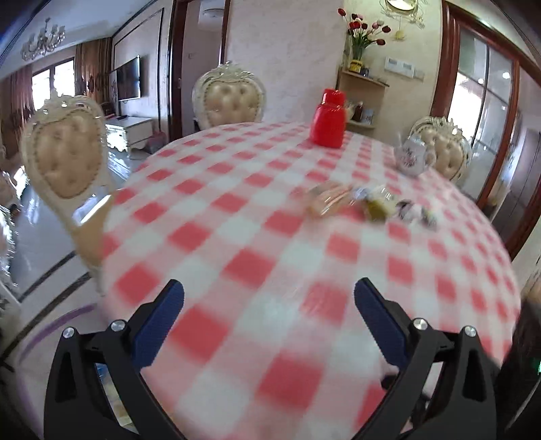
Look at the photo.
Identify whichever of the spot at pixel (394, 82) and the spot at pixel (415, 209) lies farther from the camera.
The spot at pixel (394, 82)
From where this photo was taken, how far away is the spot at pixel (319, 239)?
34.3 centimeters
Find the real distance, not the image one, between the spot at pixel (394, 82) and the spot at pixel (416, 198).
127.9 centimeters
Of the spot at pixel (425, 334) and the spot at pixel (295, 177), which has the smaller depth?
The spot at pixel (425, 334)
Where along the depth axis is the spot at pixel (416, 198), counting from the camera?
52.7 centimeters
